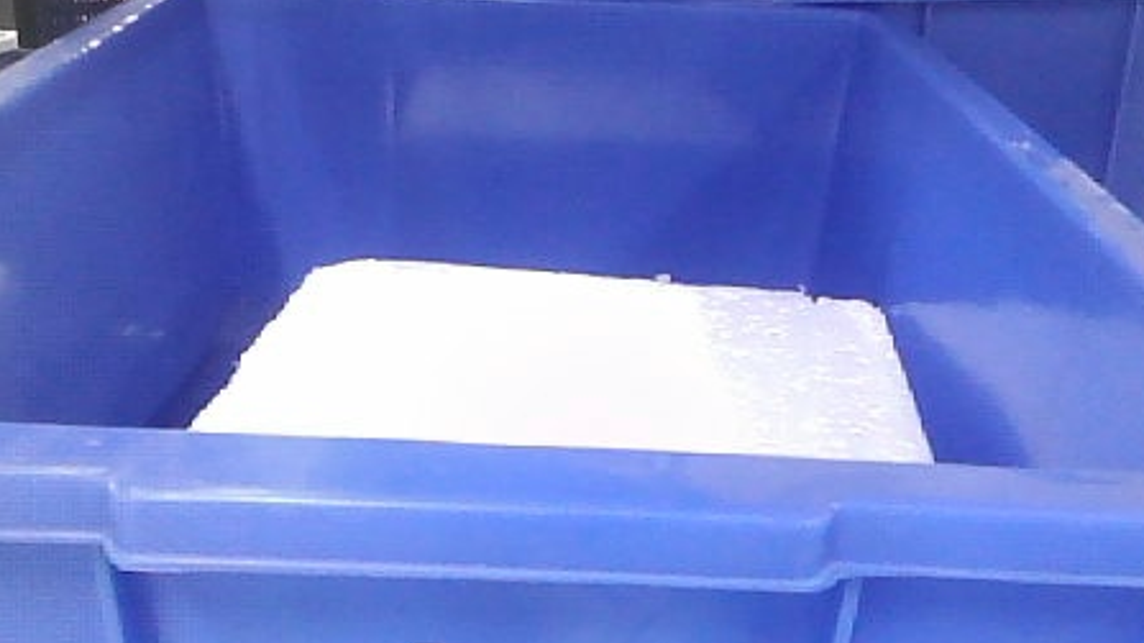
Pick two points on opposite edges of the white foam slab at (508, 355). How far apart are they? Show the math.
Actual size ≈ 25.6 cm
Edges: (255, 344), (905, 374)
Size in the image = √((905 - 255)² + (374 - 344)²) = 651 px
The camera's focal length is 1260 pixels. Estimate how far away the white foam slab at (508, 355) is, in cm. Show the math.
Distance from the camera = focal length · actual size / size in the image = 1260 · 25.6 / 651 = 49.5 cm
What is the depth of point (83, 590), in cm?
23.8
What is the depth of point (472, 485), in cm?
21.0
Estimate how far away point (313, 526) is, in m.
0.209
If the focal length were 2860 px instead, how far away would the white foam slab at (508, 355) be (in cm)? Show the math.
Distance from the camera = focal length · actual size / size in the image = 2860 · 25.6 / 651 = 112.5 cm
